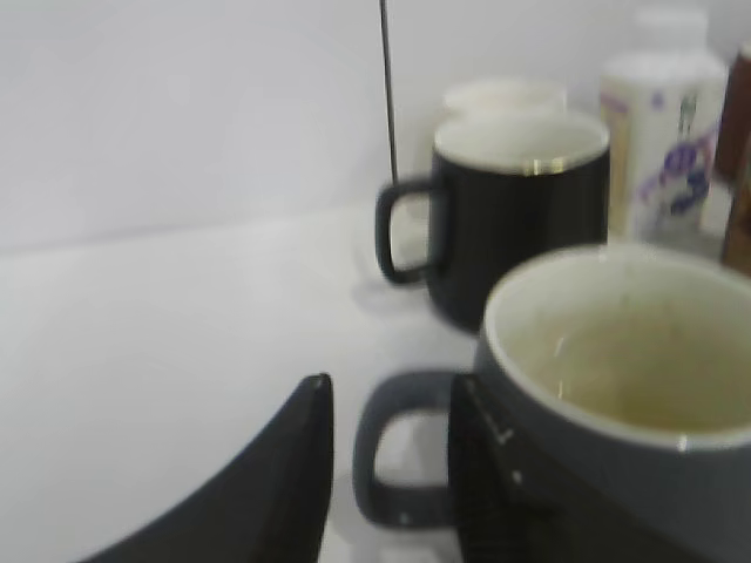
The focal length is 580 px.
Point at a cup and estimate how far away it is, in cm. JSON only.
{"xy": [514, 187], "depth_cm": 24.4}
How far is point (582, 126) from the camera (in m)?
0.280
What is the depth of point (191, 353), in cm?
28.8
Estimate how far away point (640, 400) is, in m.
0.188
